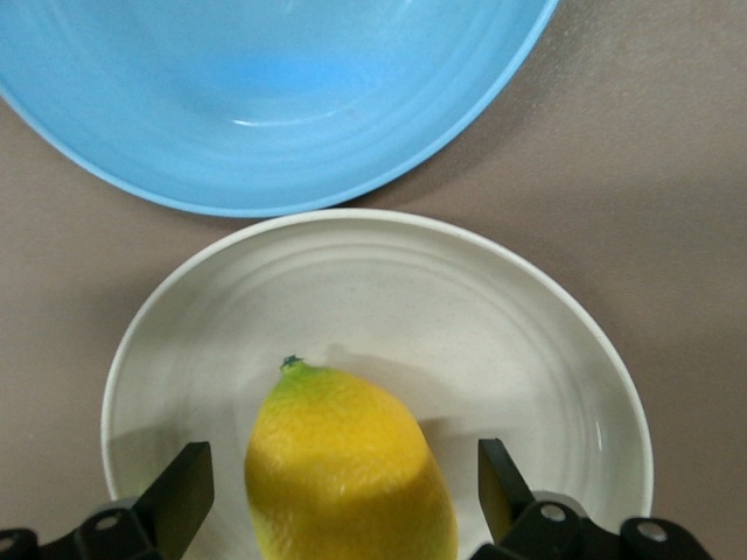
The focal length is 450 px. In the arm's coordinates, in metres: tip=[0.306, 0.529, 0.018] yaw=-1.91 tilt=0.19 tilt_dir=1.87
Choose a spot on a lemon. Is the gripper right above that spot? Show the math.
Lemon: at (346, 483)
Going straight down, the gripper lands at: (346, 446)
Gap right in the picture ≈ 0.006 m
Gap up in the picture ≈ 0.012 m, after correcting for the viewing angle (in raw pixels, the point is below the landing spot)
Picture right, in the arm's axes = (cos(yaw), sin(yaw)) = (cos(-1.91), sin(-1.91)) = (-0.333, -0.943)
Picture up, in the arm's axes = (-sin(yaw), cos(yaw)) = (0.943, -0.333)
Move = gap right × picture right + gap up × picture up = 0.006 × (-0.333, -0.943) + 0.012 × (0.943, -0.333) = (0.009, -0.010) m
Goal = tip + move = (0.306, 0.529) + (0.009, -0.010) = (0.315, 0.519) m
Length of the move = √(0.009² + (-0.010)²) = 0.013 m
Lined up (within 0.02 m)? 0.013 < 0.02, so yes
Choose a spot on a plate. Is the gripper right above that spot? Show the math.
Plate: at (409, 302)
Going straight down, the gripper lands at: (346, 446)
Gap right in the picture ≈ 0.021 m
Gap up in the picture ≈ 0.054 m
Picture right, in the arm's axes = (cos(yaw), sin(yaw)) = (cos(-1.91), sin(-1.91)) = (-0.333, -0.943)
Picture up, in the arm's axes = (-sin(yaw), cos(yaw)) = (0.943, -0.333)
Move = gap right × picture right + gap up × picture up = 0.021 × (-0.333, -0.943) + 0.054 × (0.943, -0.333) = (0.044, -0.038) m
Goal = tip + move = (0.306, 0.529) + (0.044, -0.038) = (0.350, 0.491) m
Length of the move = √(0.044² + (-0.038)²) = 0.058 m
Lined up (within 0.02 m)? 0.058 ≥ 0.02, so no
